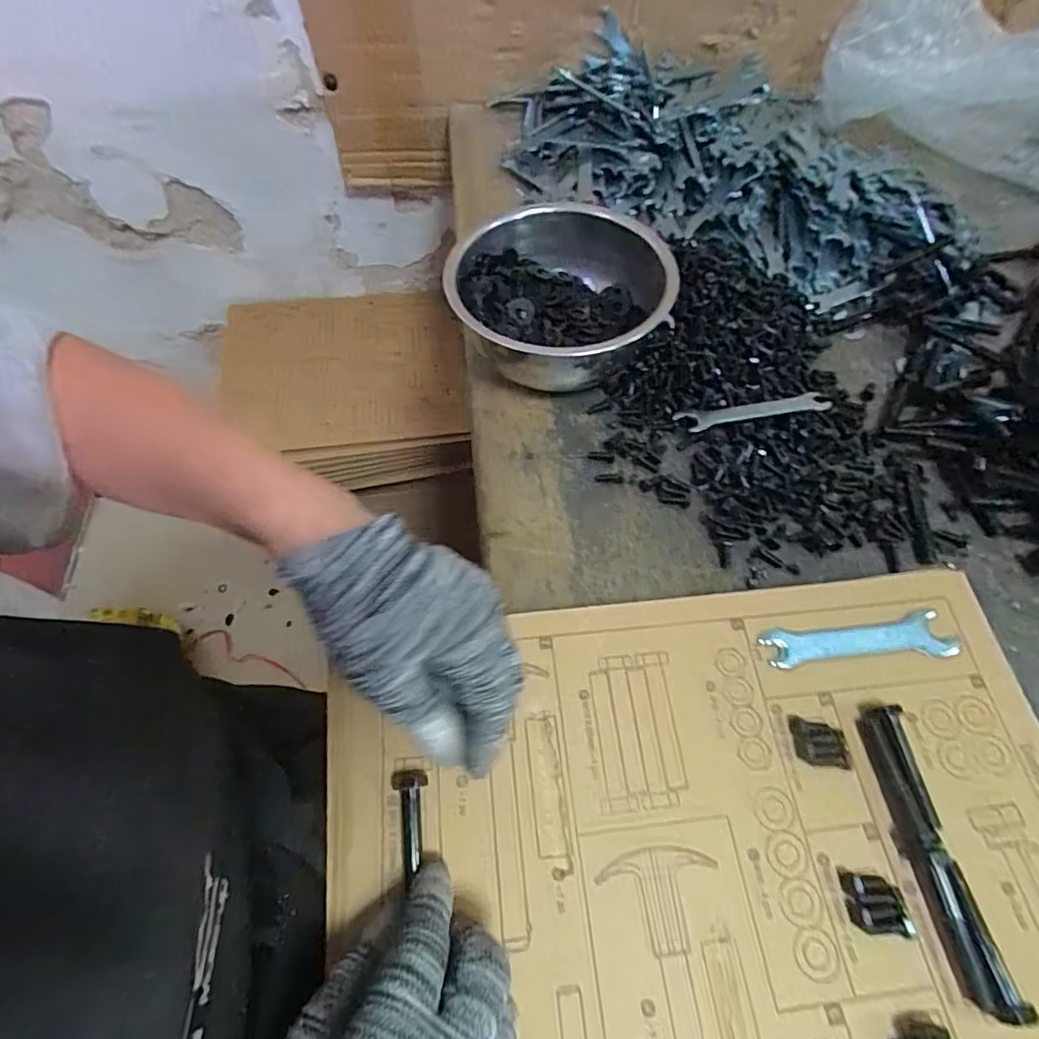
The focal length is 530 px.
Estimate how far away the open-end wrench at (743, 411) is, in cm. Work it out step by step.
Edge pixels: (675, 421), (828, 398)
Actual size across the line of sight: about 11.7 cm
Size in pixels = sqrt((828 - 675)^2 + (421 - 398)^2) = 155 px
Depth = focal length * actual size / size in pixels = 530 * 11.7 / 155 = 40.0 cm
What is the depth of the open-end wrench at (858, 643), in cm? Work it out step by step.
Edge pixels: (768, 651), (956, 638)
Actual size across the line of sight: about 11.1 cm
Size in pixels = sqrt((956 - 768)^2 + (651 - 638)^2) = 188 px
Depth = focal length * actual size / size in pixels = 530 * 11.1 / 188 = 31.3 cm
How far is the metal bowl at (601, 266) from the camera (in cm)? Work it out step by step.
Edge pixels: (442, 287), (679, 287)
Actual size across the line of sight: about 19.2 cm
Size in pixels = 679 - 442 = 237 px
Depth = focal length * actual size / size in pixels = 530 * 19.2 / 237 = 42.9 cm
